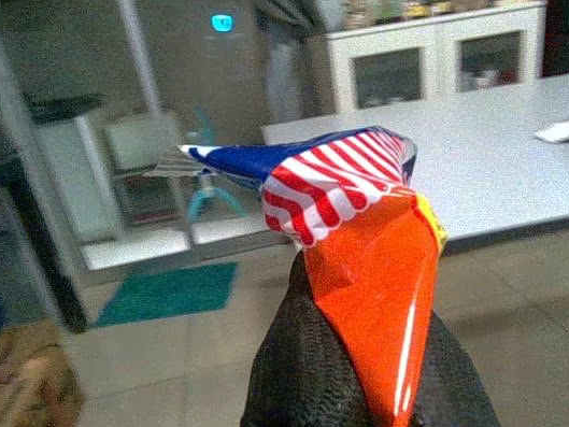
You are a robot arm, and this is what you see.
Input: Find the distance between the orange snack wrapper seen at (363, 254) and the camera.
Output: Roughly 0.071 metres.
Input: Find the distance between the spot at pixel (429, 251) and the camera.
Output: Roughly 0.068 metres.
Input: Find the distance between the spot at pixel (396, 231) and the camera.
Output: Roughly 0.071 metres.
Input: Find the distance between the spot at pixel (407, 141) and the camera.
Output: Roughly 0.114 metres.
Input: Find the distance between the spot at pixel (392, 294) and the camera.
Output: Roughly 0.066 metres.
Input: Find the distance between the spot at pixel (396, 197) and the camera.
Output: Roughly 0.072 metres.
